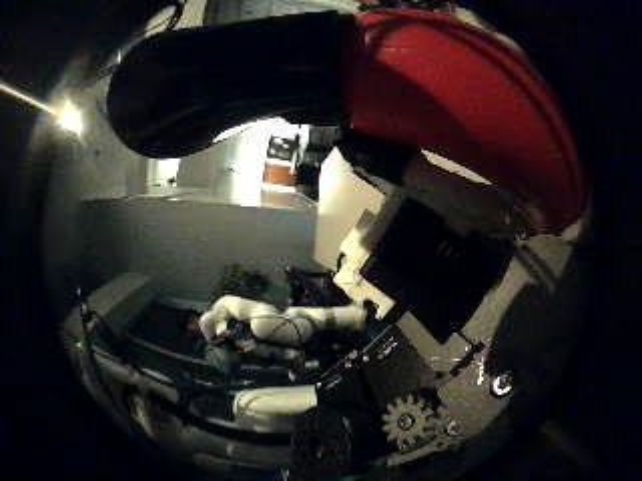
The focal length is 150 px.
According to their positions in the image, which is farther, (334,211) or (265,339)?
(334,211)

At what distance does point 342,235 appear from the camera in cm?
81.7

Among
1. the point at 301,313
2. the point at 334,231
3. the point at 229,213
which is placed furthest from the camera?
the point at 229,213

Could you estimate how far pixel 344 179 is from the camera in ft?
2.82

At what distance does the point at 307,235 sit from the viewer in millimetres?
2310

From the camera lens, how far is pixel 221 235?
6.358 feet

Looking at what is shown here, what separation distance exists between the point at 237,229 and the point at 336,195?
1.62 metres

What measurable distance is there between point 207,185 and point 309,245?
3009 mm

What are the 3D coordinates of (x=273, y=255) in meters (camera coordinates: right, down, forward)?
(-0.690, 0.280, 2.251)

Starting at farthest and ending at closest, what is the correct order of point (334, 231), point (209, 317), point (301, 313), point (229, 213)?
point (229, 213), point (334, 231), point (301, 313), point (209, 317)

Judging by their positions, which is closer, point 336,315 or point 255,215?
point 336,315

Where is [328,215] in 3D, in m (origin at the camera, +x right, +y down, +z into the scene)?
(0.064, -0.156, 1.073)

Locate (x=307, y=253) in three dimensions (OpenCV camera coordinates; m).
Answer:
(-0.177, 0.260, 2.399)

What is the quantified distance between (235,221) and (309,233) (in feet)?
3.60

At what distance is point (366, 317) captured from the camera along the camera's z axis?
22.48 inches

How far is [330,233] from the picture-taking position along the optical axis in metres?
0.99

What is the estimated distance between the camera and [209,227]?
6.085 feet

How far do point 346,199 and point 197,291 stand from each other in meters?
2.78

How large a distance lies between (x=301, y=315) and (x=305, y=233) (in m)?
1.81

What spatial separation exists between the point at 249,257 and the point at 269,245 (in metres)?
0.36

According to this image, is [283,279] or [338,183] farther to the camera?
[283,279]

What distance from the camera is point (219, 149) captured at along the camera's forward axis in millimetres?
2904

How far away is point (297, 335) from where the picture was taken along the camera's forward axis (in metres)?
0.41
